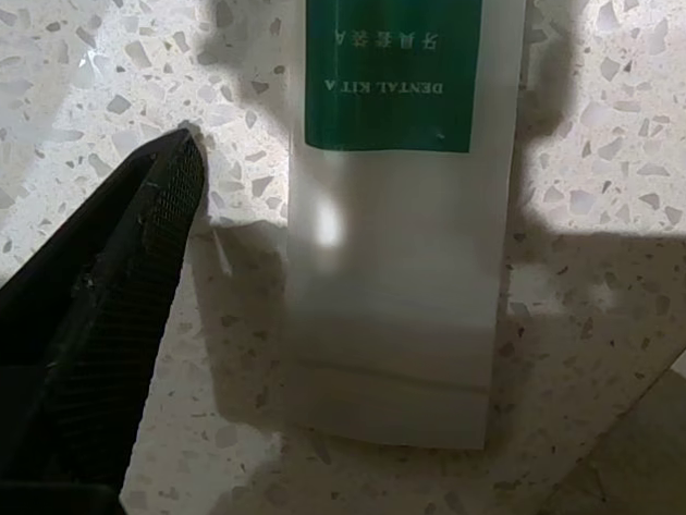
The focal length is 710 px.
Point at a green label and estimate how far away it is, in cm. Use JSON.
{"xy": [389, 21], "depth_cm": 11.0}
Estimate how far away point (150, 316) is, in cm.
9.9
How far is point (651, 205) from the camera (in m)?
0.131
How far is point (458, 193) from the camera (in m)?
0.122
